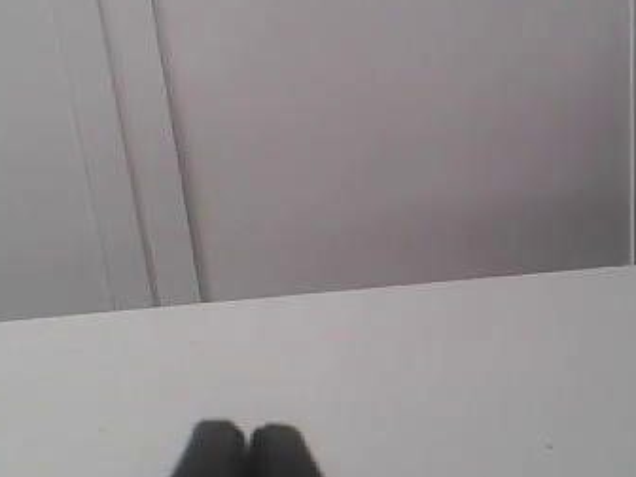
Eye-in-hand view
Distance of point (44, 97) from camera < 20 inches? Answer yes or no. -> No
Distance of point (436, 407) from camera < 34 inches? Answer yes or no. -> Yes
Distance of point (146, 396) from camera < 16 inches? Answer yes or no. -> No
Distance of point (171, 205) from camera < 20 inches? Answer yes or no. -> No
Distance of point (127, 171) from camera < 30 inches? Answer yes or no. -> No
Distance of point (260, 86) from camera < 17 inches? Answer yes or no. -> No
